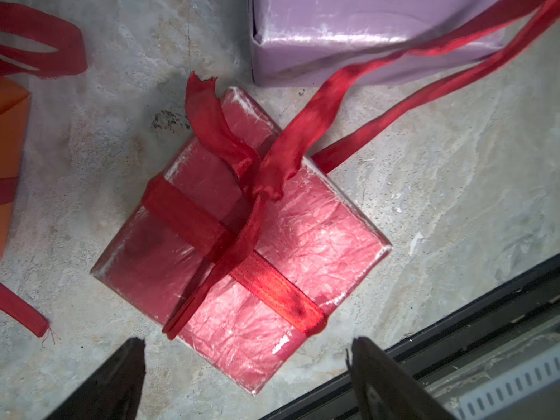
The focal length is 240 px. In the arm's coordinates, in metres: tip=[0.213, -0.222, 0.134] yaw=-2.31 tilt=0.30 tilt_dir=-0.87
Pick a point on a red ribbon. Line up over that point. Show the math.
Red ribbon: at (317, 113)
Spot straight below the gripper: (243, 281)
Gap right in the picture ≈ 0.042 m
Gap up in the picture ≈ 0.092 m
Picture right, in the arm's axes = (cos(yaw), sin(yaw)) = (cos(-2.31), sin(-2.31)) = (-0.674, -0.739)
Picture up, in the arm's axes = (-sin(yaw), cos(yaw)) = (0.739, -0.674)
Move = gap right × picture right + gap up × picture up = 0.042 × (-0.674, -0.739) + 0.092 × (0.739, -0.674) = (0.040, -0.093) m
Target = tip + move = (0.213, -0.222) + (0.040, -0.093) = (0.253, -0.315) m
Distance to move = √(0.040² + (-0.093)²) = 0.101 m
Lined up before the move (within 0.02 m)? 0.101 ≥ 0.02, so no
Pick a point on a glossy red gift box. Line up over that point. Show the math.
Glossy red gift box: at (302, 228)
Spot straight below the gripper: (243, 281)
Gap right in the picture ≈ 0.035 m
Gap up in the picture ≈ 0.032 m
Picture right, in the arm's axes = (cos(yaw), sin(yaw)) = (cos(-2.31), sin(-2.31)) = (-0.674, -0.739)
Picture up, in the arm's axes = (-sin(yaw), cos(yaw)) = (0.739, -0.674)
Move = gap right × picture right + gap up × picture up = 0.035 × (-0.674, -0.739) + 0.032 × (0.739, -0.674) = (0.000, -0.047) m
Target = tip + move = (0.213, -0.222) + (0.000, -0.047) = (0.213, -0.269) m
Distance to move = √(0.000² + (-0.047)²) = 0.047 m
Lined up before the move (within 0.02 m)? 0.047 ≥ 0.02, so no
